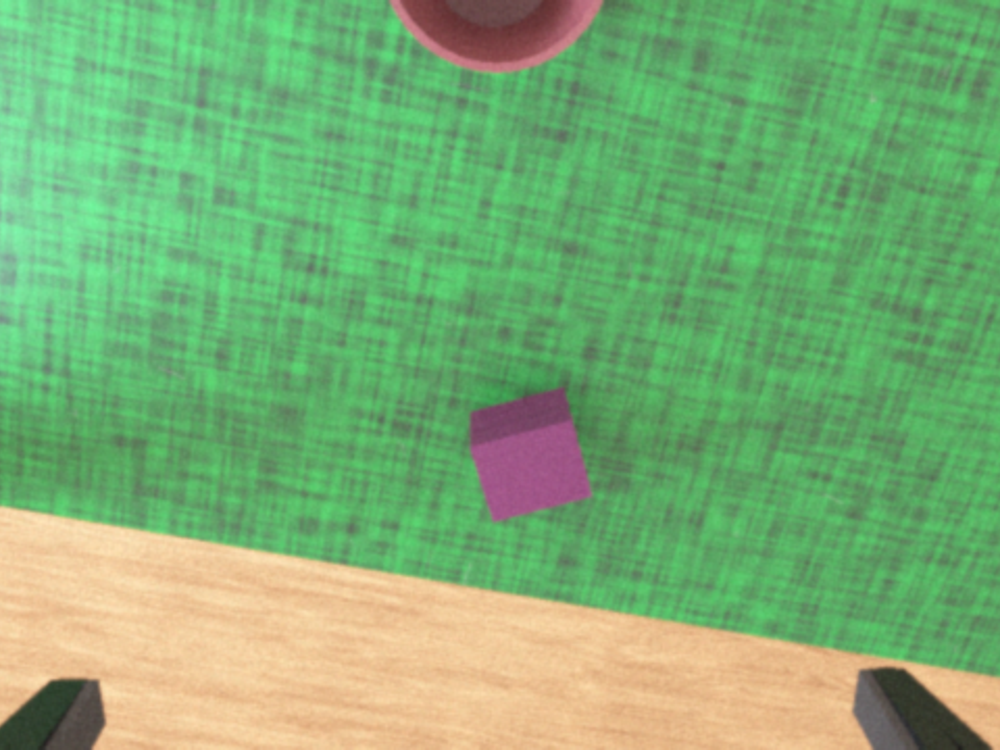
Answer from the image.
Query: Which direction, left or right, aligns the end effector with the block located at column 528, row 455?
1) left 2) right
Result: 2
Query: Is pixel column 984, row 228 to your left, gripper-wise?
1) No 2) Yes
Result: 1
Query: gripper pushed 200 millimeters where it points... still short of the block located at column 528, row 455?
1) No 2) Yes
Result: 2
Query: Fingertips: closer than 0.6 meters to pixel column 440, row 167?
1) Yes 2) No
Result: 1
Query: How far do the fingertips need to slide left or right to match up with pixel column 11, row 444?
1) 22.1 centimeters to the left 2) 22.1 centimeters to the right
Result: 1
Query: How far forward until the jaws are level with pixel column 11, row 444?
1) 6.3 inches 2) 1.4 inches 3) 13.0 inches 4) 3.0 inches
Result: 3
